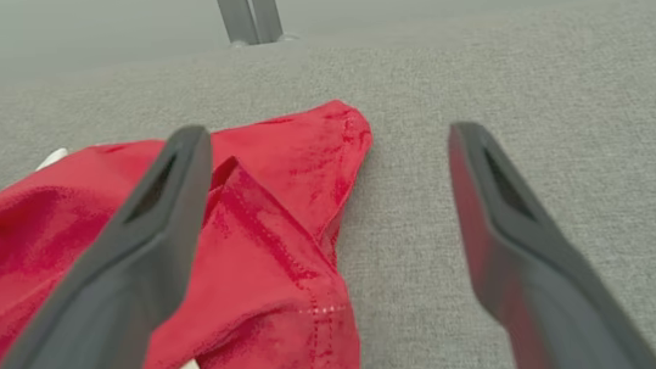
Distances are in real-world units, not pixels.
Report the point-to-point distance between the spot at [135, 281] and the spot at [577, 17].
407 mm.

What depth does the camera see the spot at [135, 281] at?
80 mm.

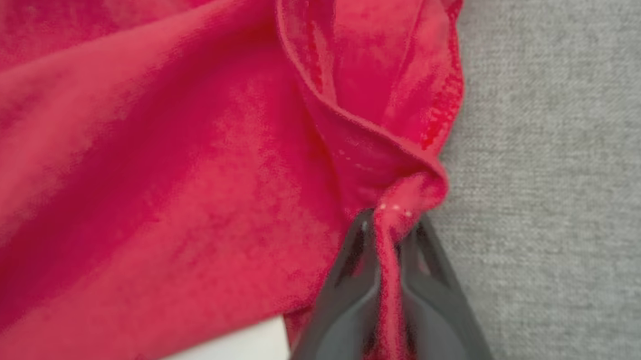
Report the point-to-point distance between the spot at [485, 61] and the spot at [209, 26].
70 mm.

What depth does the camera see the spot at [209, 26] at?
106 mm.

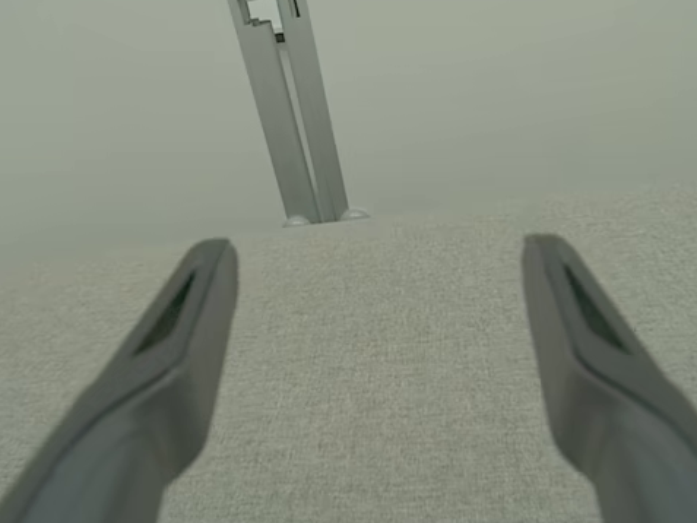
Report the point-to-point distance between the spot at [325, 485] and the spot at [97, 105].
641 mm.

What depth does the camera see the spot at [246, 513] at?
291 mm.

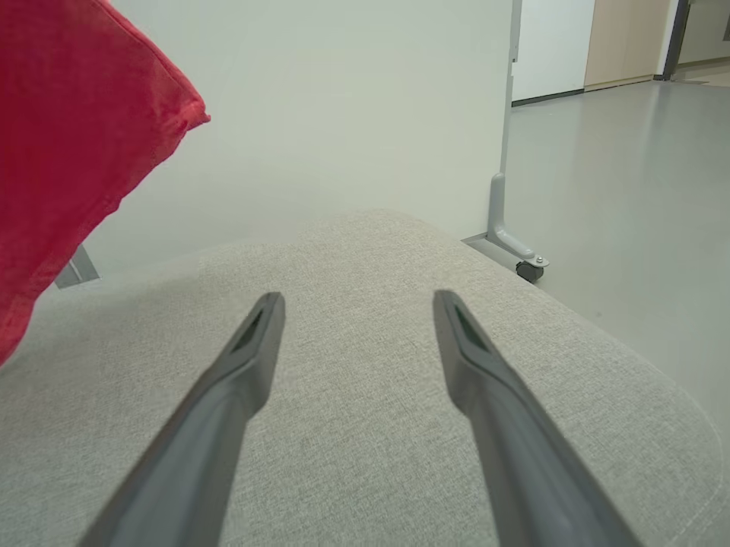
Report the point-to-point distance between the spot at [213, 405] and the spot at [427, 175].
884 mm.

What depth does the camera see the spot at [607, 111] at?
2508 mm.

